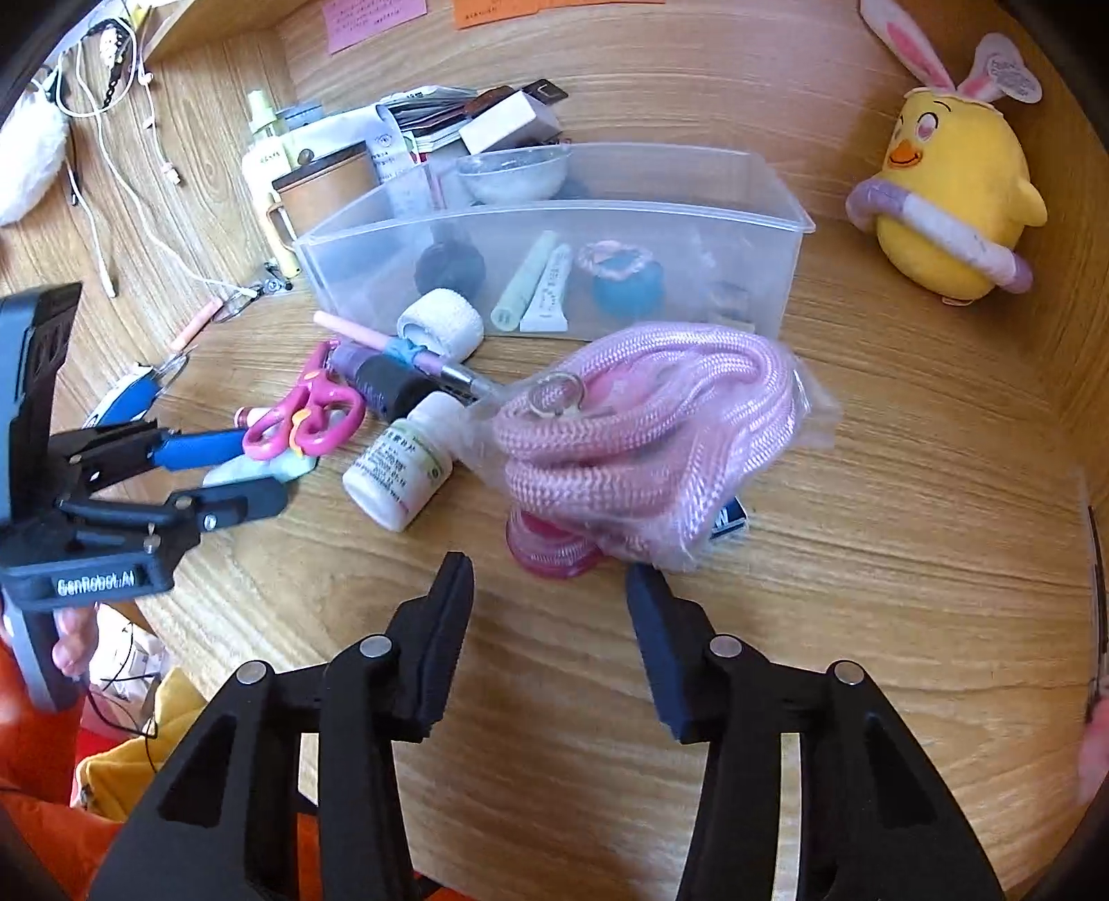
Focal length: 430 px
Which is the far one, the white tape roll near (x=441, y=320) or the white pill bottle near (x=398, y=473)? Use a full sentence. Measured from the camera, the farther of the white tape roll near (x=441, y=320) and the white pill bottle near (x=398, y=473) is the white tape roll.
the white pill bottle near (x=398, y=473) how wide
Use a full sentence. The white pill bottle near (x=398, y=473) is approximately 2.8 cm in width.
